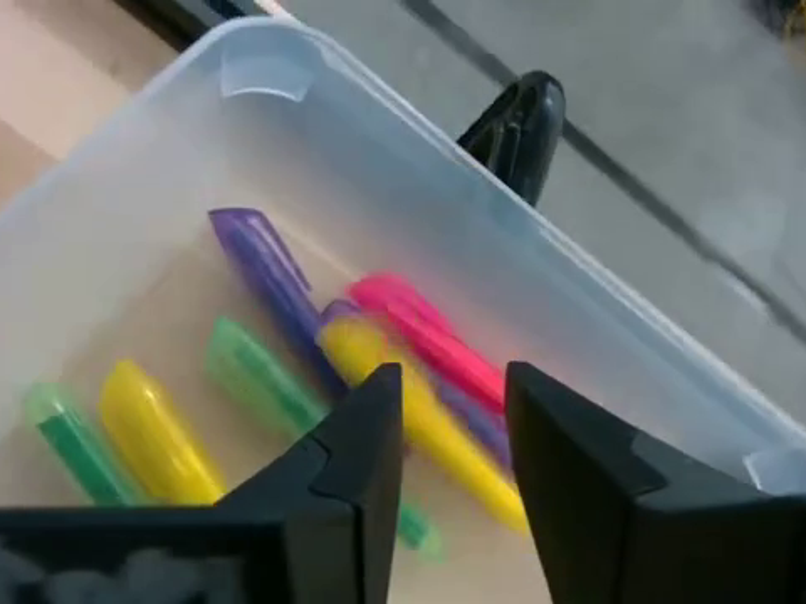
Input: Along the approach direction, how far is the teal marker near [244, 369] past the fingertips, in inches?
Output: 1.4 in
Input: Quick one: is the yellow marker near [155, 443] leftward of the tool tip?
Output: yep
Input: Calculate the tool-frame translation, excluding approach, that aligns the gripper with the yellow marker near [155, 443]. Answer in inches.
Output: 2.9 in to the left; 0.9 in down
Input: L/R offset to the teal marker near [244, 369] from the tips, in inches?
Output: 2.2 in to the left
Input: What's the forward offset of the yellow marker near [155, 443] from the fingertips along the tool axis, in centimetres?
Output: 1.5 cm
